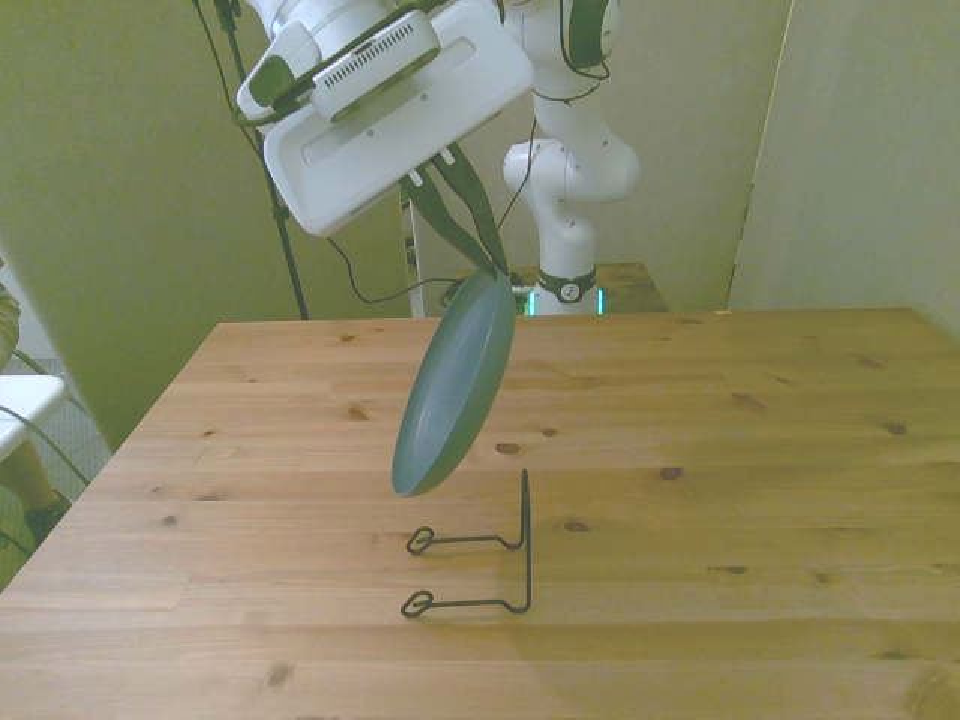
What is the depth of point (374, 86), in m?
0.405
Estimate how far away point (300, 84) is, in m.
0.386
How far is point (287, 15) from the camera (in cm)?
37.5
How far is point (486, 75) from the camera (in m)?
0.407
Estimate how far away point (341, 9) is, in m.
0.371
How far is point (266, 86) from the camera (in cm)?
38.4
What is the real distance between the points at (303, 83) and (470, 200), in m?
0.134
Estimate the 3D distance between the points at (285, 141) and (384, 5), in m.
0.111
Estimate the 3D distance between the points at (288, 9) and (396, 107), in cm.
8.7
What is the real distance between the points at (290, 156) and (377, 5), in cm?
11.4
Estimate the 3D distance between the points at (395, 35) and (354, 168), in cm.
9.6
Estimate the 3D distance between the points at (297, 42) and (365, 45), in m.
0.043
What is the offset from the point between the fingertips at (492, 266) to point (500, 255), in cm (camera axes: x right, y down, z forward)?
0.5, -0.6, -1.1
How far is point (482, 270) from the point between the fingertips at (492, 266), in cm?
1.5
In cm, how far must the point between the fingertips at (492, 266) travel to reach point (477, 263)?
1.6
